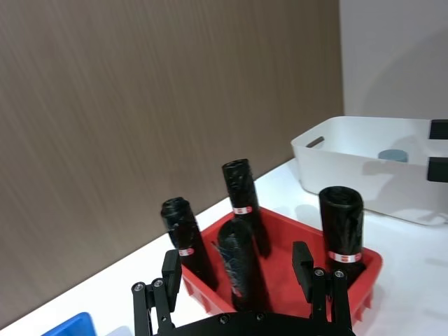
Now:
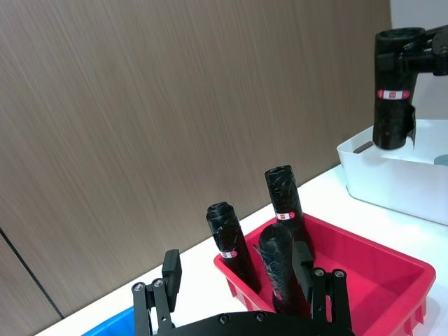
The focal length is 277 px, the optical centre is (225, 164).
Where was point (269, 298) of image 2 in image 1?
[227, 296]
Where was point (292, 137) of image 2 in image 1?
[248, 131]
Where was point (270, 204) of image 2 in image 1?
[226, 199]
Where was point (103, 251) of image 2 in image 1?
[41, 255]
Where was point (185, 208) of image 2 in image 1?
[136, 204]
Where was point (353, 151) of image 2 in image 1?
[306, 145]
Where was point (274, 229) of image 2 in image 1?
[233, 224]
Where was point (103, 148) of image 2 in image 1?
[40, 138]
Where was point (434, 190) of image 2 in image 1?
[379, 182]
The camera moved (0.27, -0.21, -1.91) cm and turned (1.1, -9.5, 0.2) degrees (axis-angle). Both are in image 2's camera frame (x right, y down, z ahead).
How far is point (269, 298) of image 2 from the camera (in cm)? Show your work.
Same point in image 1: (227, 296)
Lens distortion: small
Without the rotation = (227, 296) rotated by (-1.1, 9.5, -0.2) degrees = (274, 305)
Disparity in y = 305 - 298 = 7 px, too small to triangulate
Depth ~ 41.5 cm
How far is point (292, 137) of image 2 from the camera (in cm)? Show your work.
Same point in image 1: (248, 131)
Lens distortion: small
Without the rotation = (248, 131) rotated by (-1.1, 9.5, -0.2) degrees = (295, 135)
Disparity in x = 295 - 292 = 3 px, too small to triangulate
Depth ~ 67.6 cm
